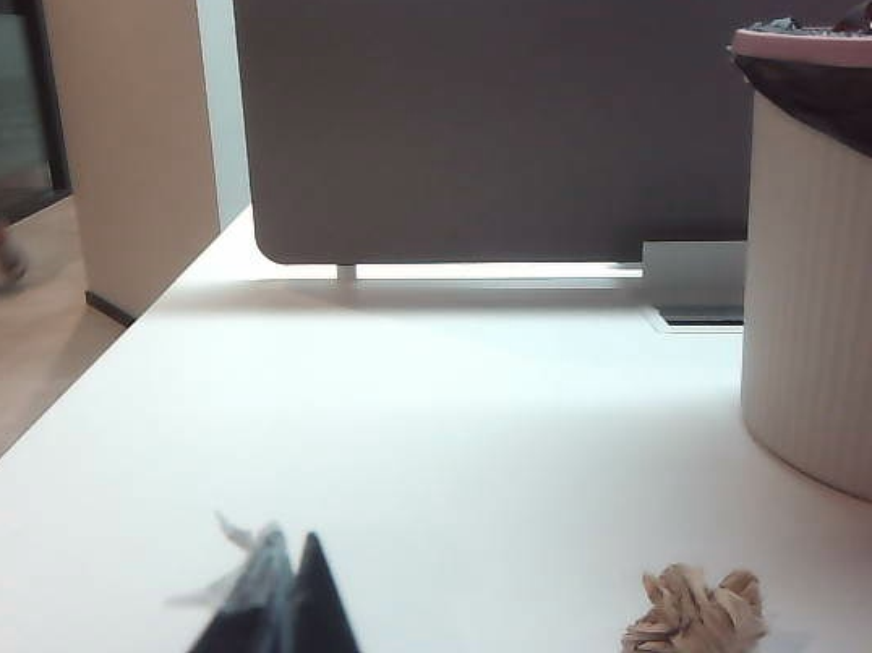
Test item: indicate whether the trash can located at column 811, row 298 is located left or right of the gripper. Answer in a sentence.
With respect to the fingers, the trash can located at column 811, row 298 is located on the right.

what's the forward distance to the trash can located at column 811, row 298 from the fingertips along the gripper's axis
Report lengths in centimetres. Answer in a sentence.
The approach depth from the fingertips to the trash can located at column 811, row 298 is about 30.1 centimetres.

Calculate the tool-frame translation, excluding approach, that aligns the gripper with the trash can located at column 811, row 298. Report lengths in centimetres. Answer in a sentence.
To center the trash can located at column 811, row 298 on the tool axis, the gripper moves 26.2 centimetres to the right and 14.4 centimetres down.

